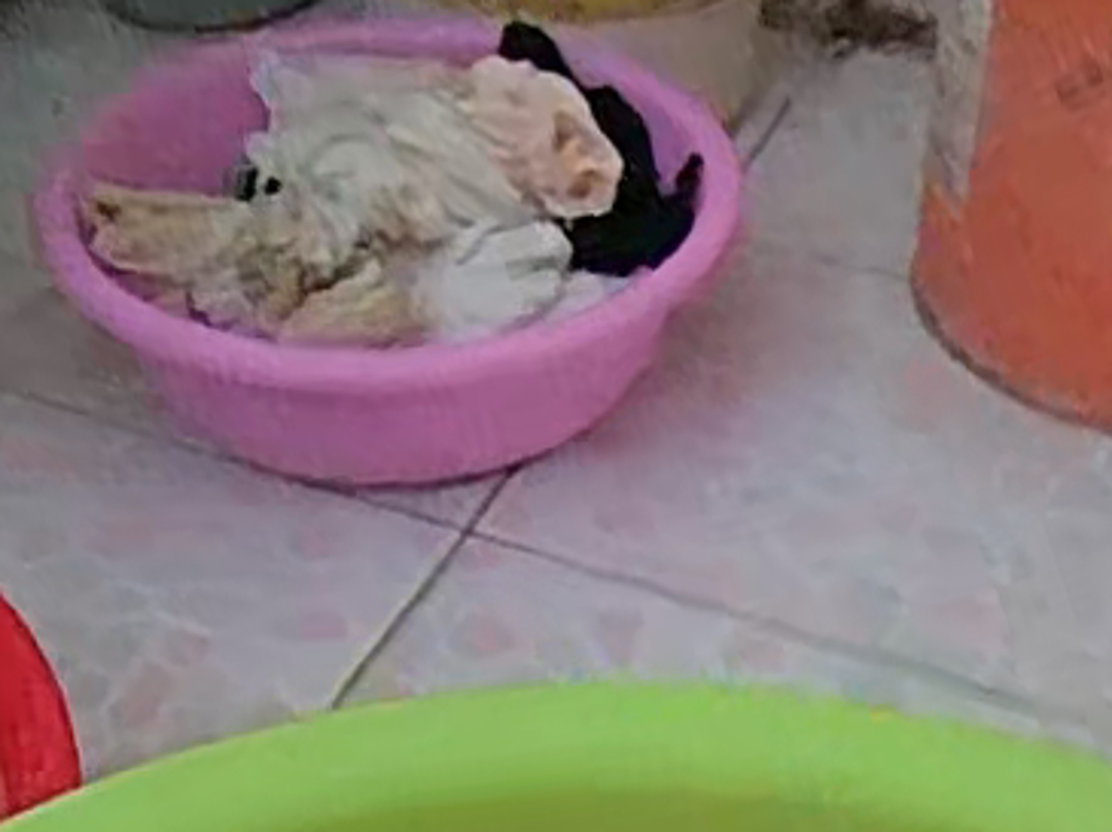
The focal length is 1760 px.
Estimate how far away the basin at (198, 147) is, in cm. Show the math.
Opposite edges: (37, 222), (739, 222)
Physical size ≈ 35.2 cm
Apparent size = 739 − 37 = 702 px
Distance = focal length × physical size ÷ apparent size = 1760 × 35.2 ÷ 702 = 88.3 cm
